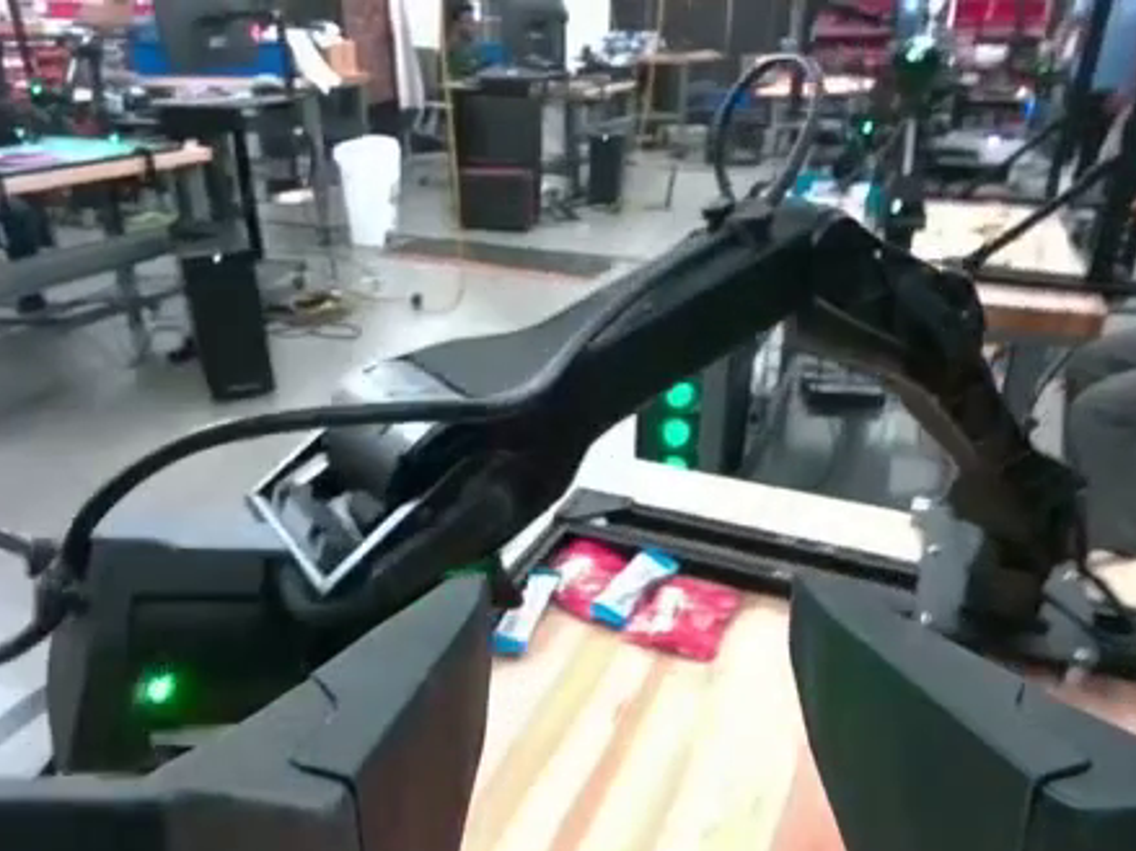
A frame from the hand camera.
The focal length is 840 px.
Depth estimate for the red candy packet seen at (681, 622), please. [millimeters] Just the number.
666
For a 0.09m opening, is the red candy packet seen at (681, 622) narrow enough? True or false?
true
